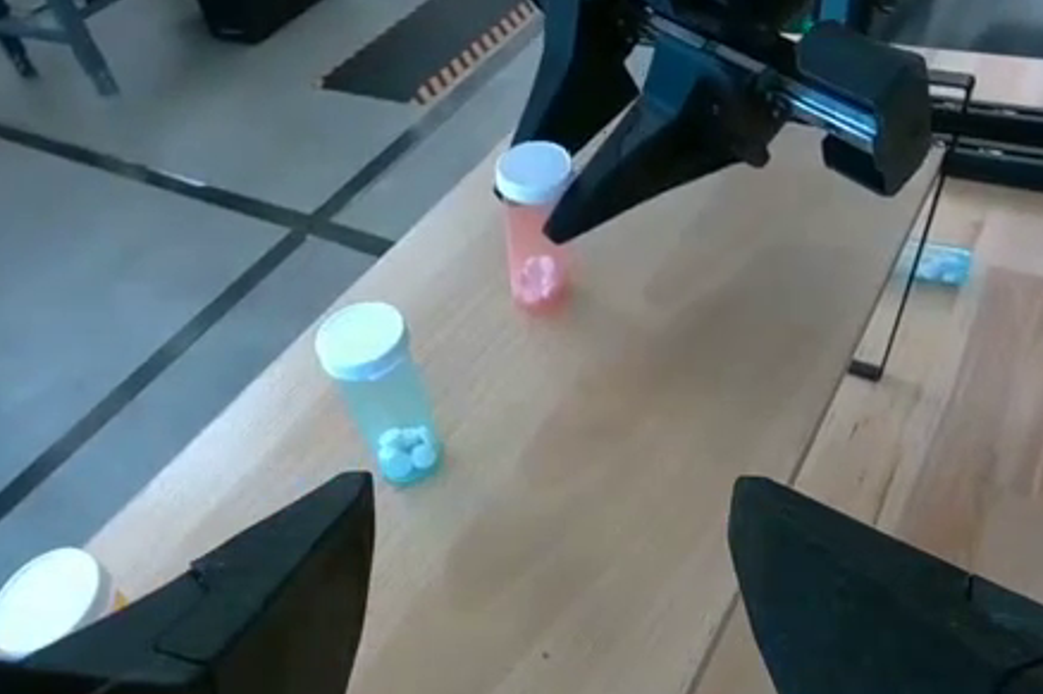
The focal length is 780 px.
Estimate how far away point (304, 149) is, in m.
2.519
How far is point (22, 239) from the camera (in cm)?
235.7
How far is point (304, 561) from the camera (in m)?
0.076
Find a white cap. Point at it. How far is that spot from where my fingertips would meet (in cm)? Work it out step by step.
Where the fingertips would meet: at (568, 513), depth ≈ 11.0 cm
White cap: at (535, 160), depth ≈ 27.8 cm
Ahead = object depth - fingertip depth = 27.8 - 11.0 = 16.8 cm
Right of the fingertips ≈ 0.4 cm
Down from the fingertips ≈ -9.7 cm
Total distance = √(ahead² + right² + down²) = √(16.8² + 0.4² + (-9.7)²) = 19.4 cm
